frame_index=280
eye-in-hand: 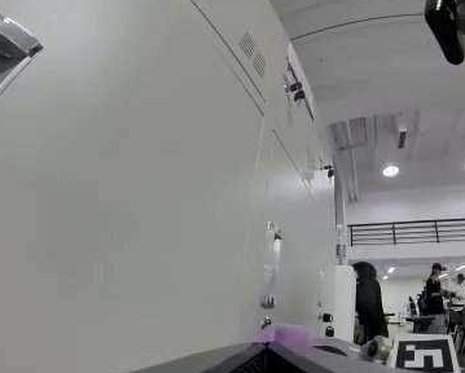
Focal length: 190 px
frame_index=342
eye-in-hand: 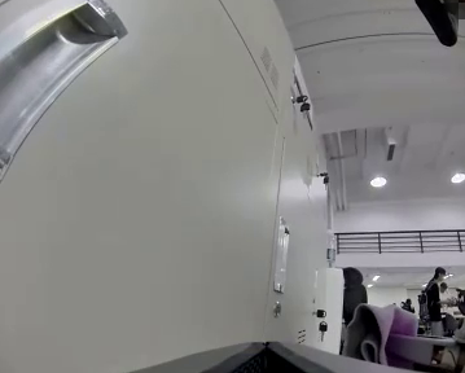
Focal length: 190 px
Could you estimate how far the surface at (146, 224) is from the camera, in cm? 10.0 cm.
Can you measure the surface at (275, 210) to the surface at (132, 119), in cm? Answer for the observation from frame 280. 19.9 cm.
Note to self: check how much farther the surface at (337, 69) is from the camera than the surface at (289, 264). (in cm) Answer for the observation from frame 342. 122.8 cm.
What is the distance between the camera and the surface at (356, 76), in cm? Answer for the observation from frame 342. 149.0 cm.
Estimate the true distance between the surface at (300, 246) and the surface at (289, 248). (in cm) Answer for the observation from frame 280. 5.4 cm.
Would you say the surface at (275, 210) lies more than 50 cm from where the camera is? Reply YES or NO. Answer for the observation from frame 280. NO.
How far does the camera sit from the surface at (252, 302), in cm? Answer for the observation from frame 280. 17.6 cm.
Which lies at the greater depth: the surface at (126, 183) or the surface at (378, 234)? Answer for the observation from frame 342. The surface at (378, 234).
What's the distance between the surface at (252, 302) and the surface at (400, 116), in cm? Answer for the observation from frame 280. 511.0 cm.
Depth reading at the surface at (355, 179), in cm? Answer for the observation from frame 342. 509.3 cm.
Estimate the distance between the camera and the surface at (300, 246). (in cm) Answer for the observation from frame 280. 32.2 cm.
